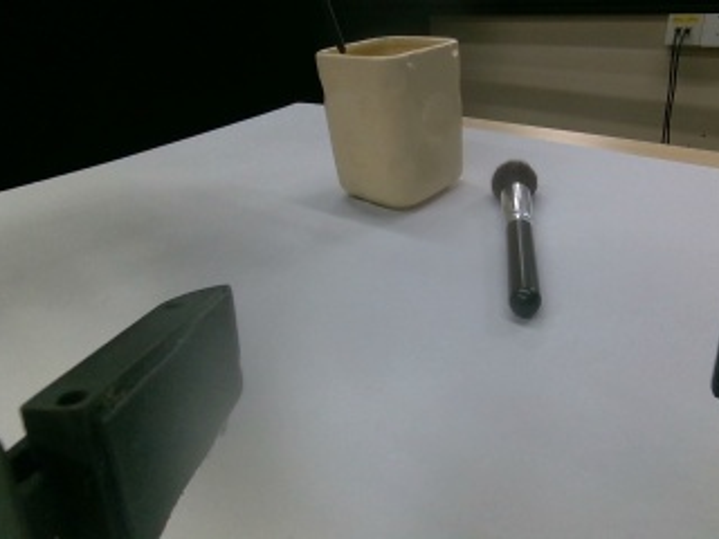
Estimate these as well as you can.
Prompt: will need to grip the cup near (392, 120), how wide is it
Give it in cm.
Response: Around 9.7 cm, I'd say.

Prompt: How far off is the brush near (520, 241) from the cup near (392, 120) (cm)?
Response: About 12.0 cm, straight-line.

